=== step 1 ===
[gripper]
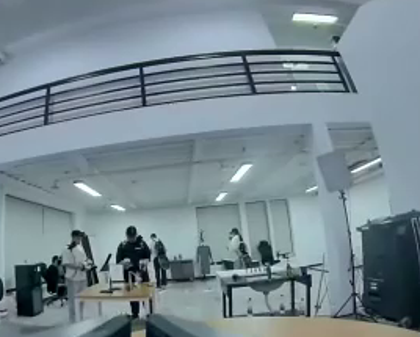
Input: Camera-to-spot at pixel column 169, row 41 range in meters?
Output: 3.26 meters.
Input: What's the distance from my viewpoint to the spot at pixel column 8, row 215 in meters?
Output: 3.19 meters.
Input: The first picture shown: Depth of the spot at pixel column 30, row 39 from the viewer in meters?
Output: 2.93 meters.
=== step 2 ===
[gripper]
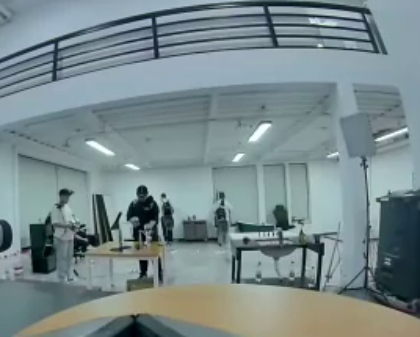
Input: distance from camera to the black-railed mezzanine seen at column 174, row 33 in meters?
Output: 2.73 meters.
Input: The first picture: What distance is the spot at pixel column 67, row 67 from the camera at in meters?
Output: 2.96 meters.
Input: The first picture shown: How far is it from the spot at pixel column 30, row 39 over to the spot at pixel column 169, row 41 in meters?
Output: 2.30 meters.
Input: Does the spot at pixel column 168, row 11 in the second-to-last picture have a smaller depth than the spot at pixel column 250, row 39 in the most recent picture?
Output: Nope.
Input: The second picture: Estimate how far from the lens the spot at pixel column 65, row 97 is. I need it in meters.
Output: 2.42 meters.
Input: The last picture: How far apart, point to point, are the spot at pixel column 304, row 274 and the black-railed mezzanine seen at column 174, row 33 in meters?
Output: 3.21 meters.
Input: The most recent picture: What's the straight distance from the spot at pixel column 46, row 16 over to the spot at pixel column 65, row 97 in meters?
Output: 1.67 meters.
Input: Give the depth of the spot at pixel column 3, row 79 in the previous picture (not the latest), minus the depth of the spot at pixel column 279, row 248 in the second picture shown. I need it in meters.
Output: 0.43 meters.
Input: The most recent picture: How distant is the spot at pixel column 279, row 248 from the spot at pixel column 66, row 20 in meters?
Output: 3.99 meters.
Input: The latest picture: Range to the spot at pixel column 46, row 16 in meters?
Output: 2.72 meters.
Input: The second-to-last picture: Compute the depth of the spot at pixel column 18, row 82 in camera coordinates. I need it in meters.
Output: 2.81 meters.
